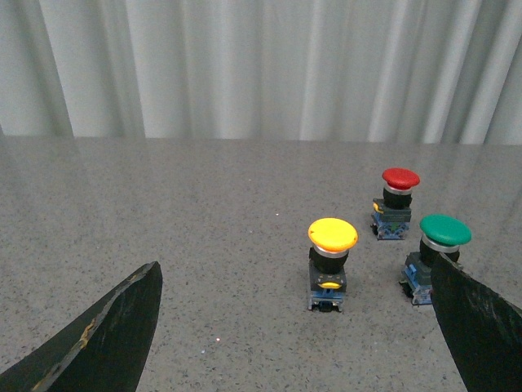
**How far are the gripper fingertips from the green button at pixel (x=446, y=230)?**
21.5 cm

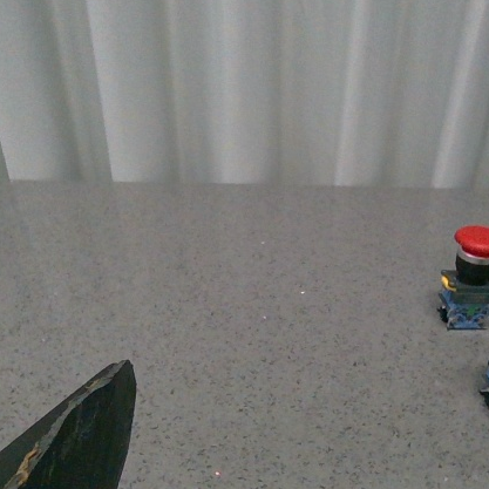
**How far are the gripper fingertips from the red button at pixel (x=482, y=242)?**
27.7 cm

